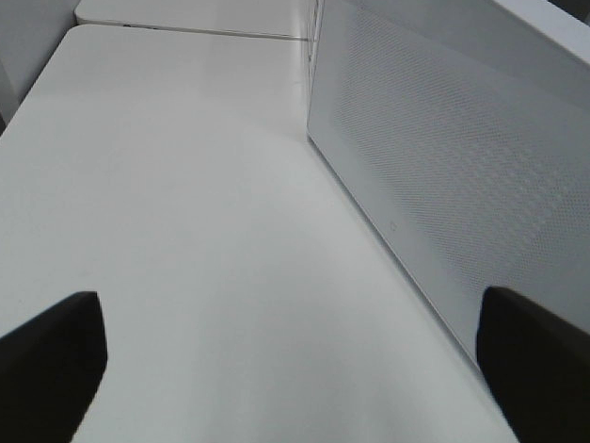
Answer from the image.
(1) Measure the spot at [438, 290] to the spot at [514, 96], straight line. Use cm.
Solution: Approx. 18.1 cm
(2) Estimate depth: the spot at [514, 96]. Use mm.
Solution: Approx. 262 mm
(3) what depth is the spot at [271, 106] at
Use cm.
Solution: Approx. 56.2 cm
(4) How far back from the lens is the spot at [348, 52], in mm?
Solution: Approx. 411 mm
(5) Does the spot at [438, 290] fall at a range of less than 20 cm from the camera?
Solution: No
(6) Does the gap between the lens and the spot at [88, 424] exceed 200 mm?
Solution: Yes
